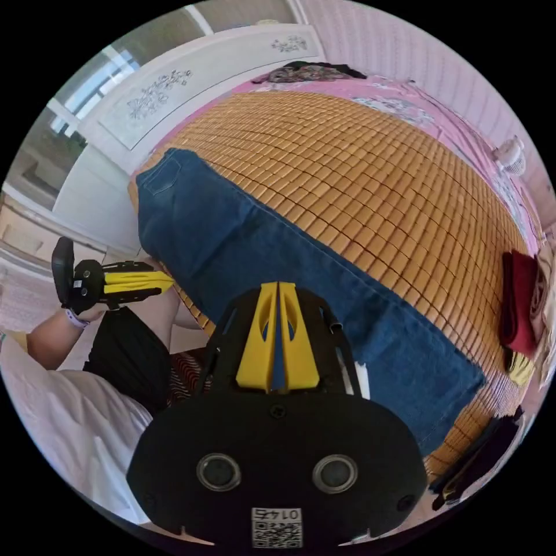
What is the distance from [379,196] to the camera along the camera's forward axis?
0.243 m

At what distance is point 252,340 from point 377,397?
225 mm

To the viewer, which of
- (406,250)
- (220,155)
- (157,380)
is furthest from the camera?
(220,155)

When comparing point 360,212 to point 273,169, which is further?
point 273,169

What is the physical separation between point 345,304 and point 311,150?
1.106 ft

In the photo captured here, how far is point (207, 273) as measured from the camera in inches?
10.75

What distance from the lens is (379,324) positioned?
19.2 centimetres

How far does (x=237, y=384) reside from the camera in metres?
0.058

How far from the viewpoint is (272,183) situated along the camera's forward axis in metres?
0.288

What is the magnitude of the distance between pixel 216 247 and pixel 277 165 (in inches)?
8.60

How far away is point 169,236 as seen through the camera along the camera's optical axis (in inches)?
12.66

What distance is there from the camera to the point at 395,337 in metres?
0.183

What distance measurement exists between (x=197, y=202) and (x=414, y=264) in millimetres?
442

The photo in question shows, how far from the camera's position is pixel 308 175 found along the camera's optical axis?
0.912 ft

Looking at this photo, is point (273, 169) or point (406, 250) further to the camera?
point (273, 169)

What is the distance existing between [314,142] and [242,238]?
0.300 meters

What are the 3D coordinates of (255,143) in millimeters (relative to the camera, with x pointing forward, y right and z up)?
(333, -62, 368)

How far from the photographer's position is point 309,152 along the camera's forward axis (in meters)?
0.291

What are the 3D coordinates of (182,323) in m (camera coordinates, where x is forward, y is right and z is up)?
(0.436, -0.294, -0.123)

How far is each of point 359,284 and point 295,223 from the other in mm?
141

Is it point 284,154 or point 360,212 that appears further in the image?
point 284,154

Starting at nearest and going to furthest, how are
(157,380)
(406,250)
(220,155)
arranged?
1. (406,250)
2. (157,380)
3. (220,155)

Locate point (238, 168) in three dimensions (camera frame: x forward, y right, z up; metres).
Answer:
(0.319, -0.096, 0.269)
